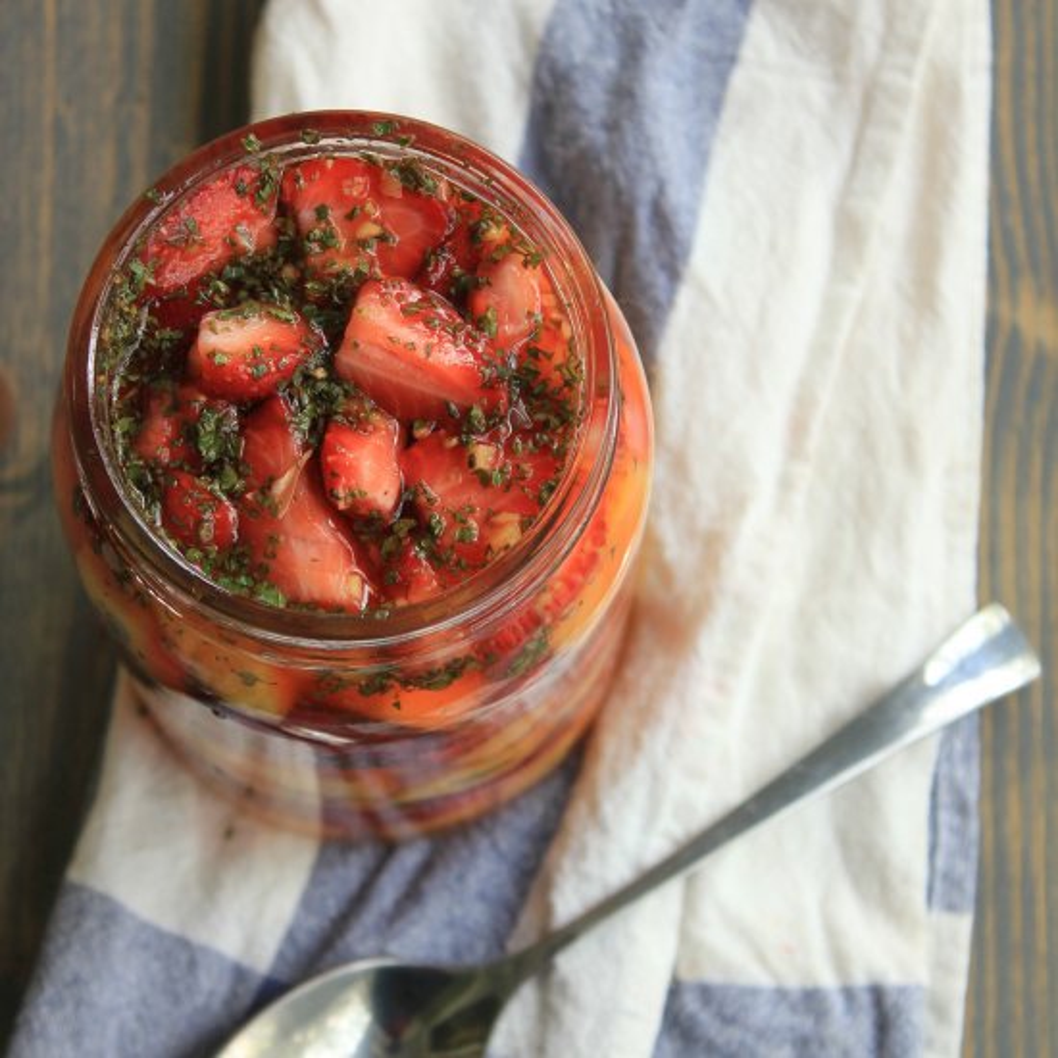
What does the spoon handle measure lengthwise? 4.3in.
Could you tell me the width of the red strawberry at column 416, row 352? 0.7in.
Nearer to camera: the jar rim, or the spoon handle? The jar rim.
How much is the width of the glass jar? 3.3in.
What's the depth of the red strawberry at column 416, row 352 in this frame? 13.5in.
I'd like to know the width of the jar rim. 3.2in.
